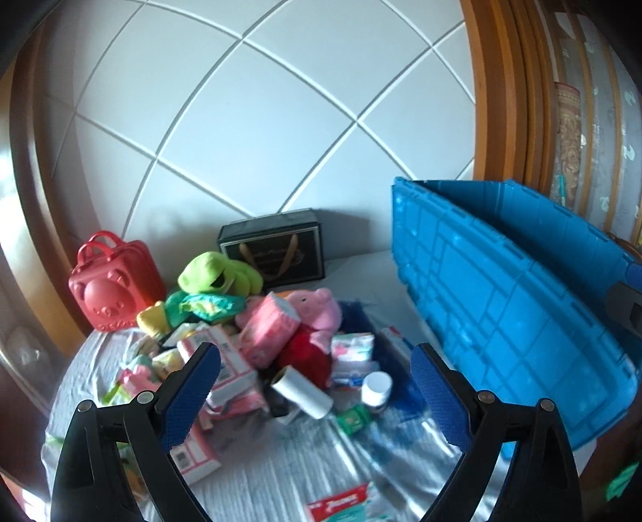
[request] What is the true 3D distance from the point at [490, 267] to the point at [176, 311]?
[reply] 62.2 cm
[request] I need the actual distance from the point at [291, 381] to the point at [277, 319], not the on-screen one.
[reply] 10.2 cm
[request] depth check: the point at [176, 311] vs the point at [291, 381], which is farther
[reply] the point at [176, 311]
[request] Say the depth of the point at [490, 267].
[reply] 24.8 cm
